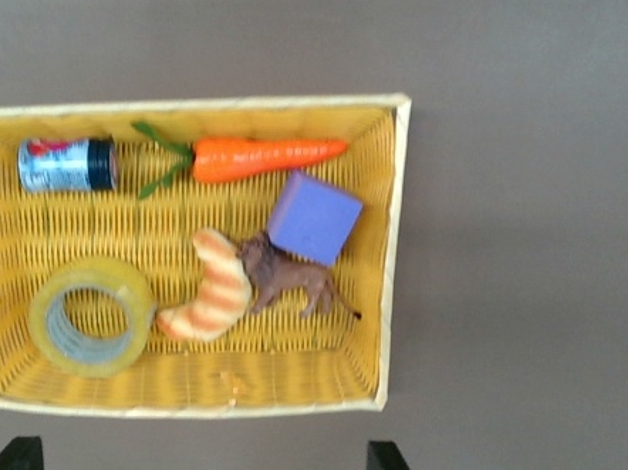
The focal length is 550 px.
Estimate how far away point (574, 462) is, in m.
0.61
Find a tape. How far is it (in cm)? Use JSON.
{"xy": [80, 354], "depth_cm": 54.6}
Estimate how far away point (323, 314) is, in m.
0.55
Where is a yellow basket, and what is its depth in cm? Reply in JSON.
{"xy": [282, 364], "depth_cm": 56.1}
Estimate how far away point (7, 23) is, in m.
0.49
